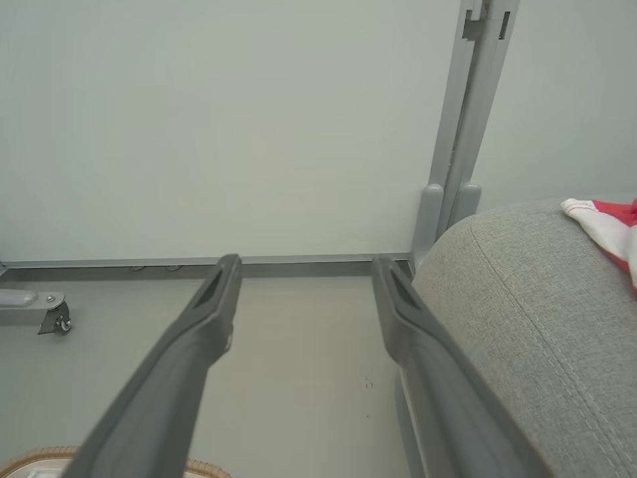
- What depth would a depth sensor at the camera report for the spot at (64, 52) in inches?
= 18
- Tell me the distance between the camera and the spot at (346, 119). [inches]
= 21
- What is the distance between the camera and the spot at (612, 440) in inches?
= 7
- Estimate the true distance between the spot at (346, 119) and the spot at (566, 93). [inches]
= 14
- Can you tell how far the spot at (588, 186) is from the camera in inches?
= 24
